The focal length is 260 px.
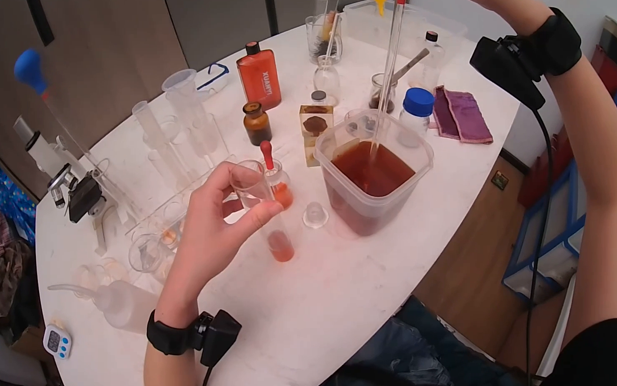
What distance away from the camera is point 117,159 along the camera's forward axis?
0.506 m

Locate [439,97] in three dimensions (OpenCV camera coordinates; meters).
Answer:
(0.305, -0.220, 0.508)

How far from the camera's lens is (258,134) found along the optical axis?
47.8 cm

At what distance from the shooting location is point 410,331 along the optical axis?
1.395 ft

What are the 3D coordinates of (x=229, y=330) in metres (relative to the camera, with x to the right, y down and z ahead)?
(-0.077, 0.133, 0.214)

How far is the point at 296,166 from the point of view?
435 millimetres

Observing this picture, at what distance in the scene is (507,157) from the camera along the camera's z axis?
4.304 ft

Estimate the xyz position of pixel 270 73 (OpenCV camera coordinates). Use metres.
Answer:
(-0.076, -0.237, 0.469)

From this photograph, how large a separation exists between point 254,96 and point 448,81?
55.8cm

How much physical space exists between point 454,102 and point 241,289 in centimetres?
56.5

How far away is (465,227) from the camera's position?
1.245 m

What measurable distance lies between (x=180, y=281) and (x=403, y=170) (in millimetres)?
287

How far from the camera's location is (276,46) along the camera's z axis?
2.573 feet

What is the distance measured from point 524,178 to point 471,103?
1253 millimetres

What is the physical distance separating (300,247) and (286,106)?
31.5cm

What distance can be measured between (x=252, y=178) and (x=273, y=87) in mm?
343

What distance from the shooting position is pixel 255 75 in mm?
452

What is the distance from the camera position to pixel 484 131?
1.423 feet
